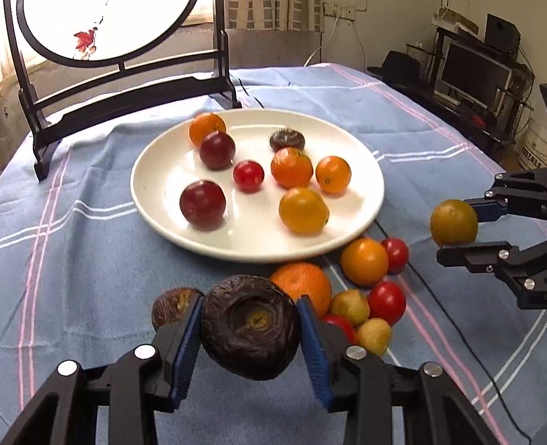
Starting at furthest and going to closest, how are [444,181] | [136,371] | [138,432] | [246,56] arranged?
1. [246,56]
2. [444,181]
3. [136,371]
4. [138,432]

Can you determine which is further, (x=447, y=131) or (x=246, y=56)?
(x=246, y=56)

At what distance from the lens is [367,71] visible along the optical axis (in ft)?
4.022

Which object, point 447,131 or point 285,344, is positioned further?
point 447,131

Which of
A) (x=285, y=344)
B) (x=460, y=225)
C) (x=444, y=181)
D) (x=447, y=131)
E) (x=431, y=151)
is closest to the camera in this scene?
(x=285, y=344)

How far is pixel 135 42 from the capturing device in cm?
30.4

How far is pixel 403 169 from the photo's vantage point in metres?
0.329

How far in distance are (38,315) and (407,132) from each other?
0.576m

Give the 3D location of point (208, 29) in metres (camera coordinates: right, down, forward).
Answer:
(-0.244, -0.803, 0.863)

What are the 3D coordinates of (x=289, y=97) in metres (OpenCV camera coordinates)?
(0.035, -0.251, 0.491)

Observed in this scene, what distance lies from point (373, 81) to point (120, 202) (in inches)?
26.41

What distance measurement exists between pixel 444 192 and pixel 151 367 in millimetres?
366

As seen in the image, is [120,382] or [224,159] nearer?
[120,382]

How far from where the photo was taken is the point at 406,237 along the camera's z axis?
0.782ft

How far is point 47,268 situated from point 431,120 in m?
0.669

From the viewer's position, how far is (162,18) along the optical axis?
30.1 centimetres

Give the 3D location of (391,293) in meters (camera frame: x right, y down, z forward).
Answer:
(0.084, 0.048, 0.169)

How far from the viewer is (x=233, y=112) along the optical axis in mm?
340

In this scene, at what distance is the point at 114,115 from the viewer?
0.359 meters

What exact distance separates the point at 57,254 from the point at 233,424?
0.220 metres

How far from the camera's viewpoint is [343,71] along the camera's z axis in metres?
0.673

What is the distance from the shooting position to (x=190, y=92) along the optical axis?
406mm

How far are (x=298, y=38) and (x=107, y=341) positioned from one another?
1.288 m
